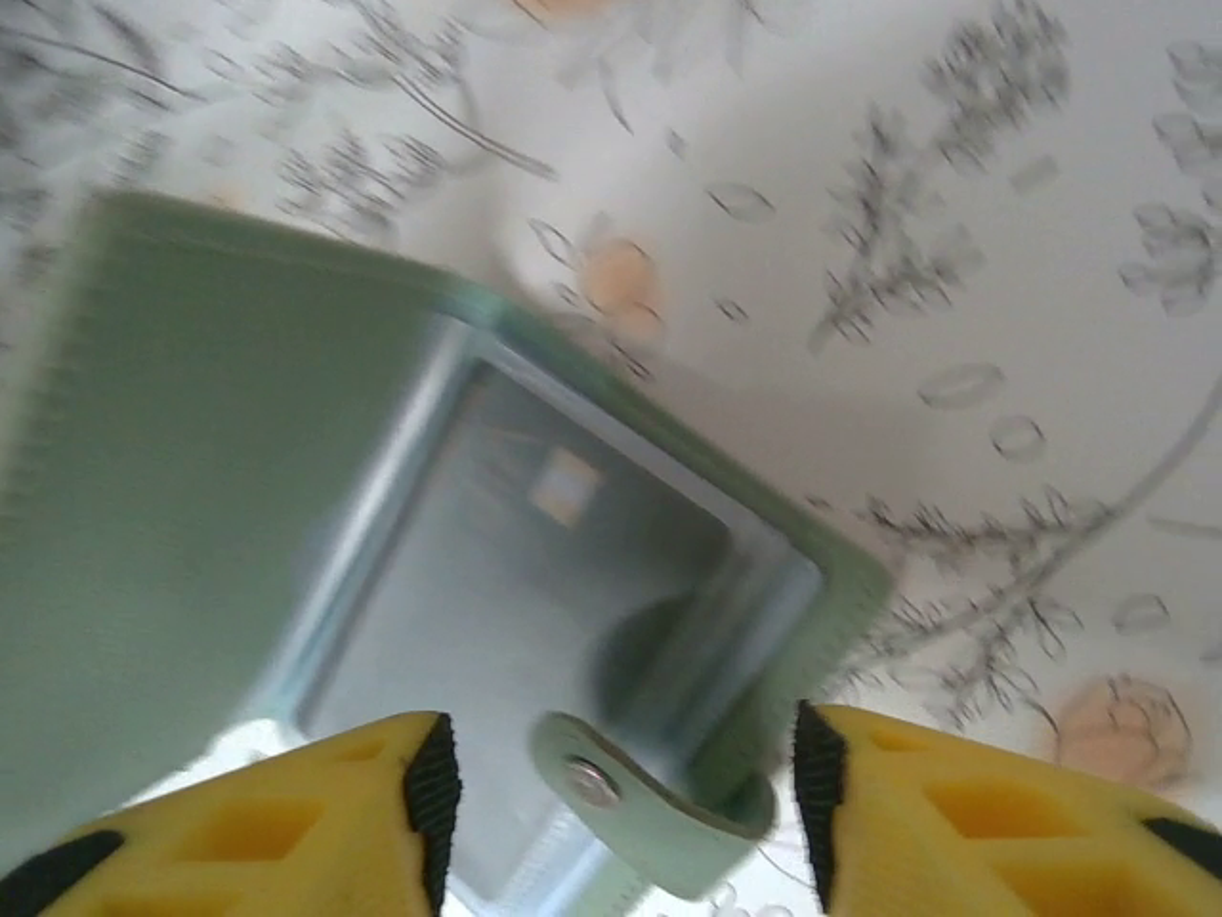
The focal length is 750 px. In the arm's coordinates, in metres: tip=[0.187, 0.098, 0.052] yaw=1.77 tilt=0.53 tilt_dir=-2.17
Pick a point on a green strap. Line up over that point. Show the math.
Green strap: at (680, 845)
Going straight down, the gripper lands at: (699, 659)
Offset right in the image ≈ 0.000 m
Offset up in the image ≈ -0.025 m
Image right, in the arm's axes = (cos(yaw), sin(yaw)) = (cos(1.77), sin(1.77)) = (-0.198, 0.980)
Image up, in the arm's axes = (-sin(yaw), cos(yaw)) = (-0.980, -0.198)
Move = offset right × image right + offset up × image up = 0.000 × (-0.198, 0.980) + (-0.025) × (-0.980, -0.198) = (0.025, 0.005) m
Goal = tip + move = (0.187, 0.098) + (0.025, 0.005) = (0.212, 0.103) m
Distance to move = √(0.025² + 0.005²) = 0.025 m
Lined up before moving (within 0.02 m)? 0.025 ≥ 0.02, so no
